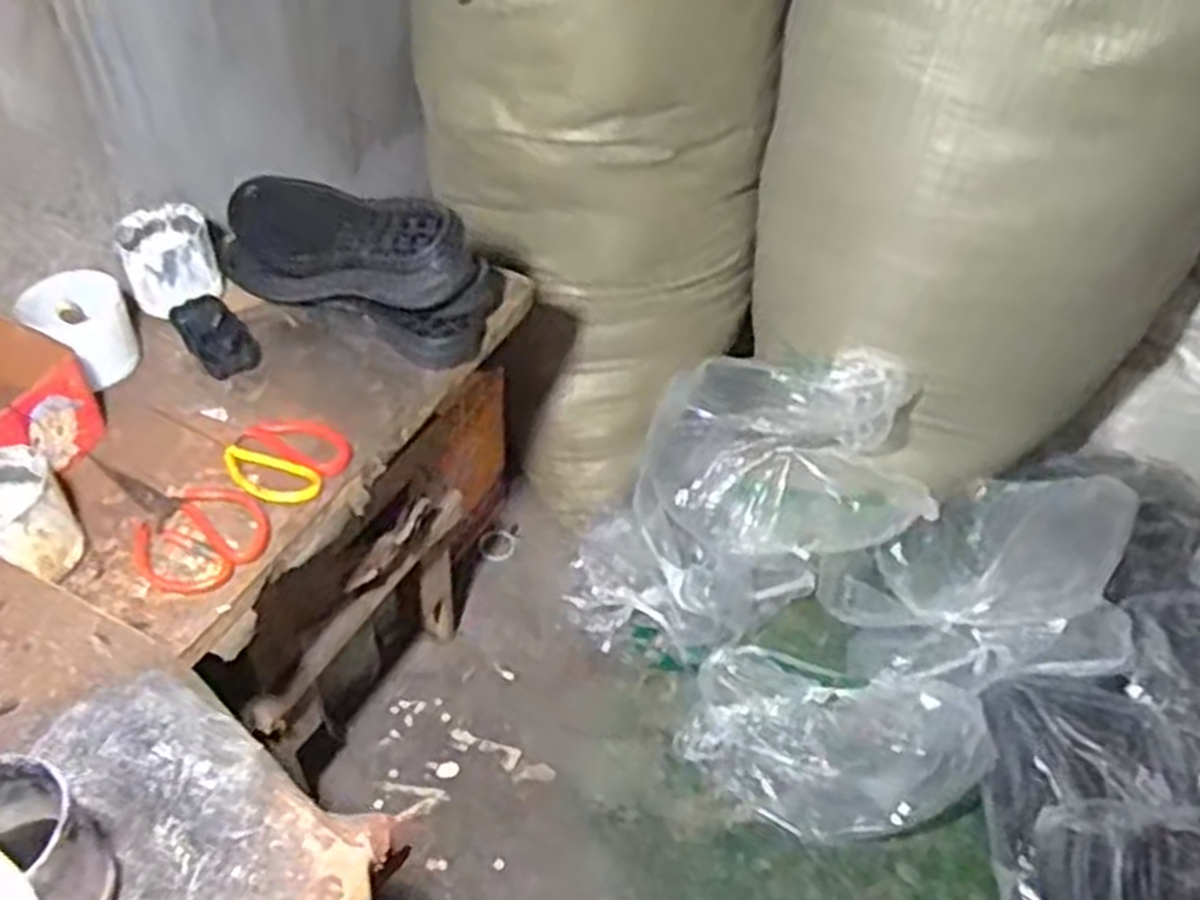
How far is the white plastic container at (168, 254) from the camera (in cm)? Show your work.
Endpoints: (131, 212), (167, 319)
Physical span ≈ 10.9 cm
Span in the image = √((167 − 131)² + (319 − 212)²) = 113 px
Focal length ≈ 1010 px
Depth = focal length × physical span / span in the image = 1010 × 10.9 / 113 = 97.4 cm
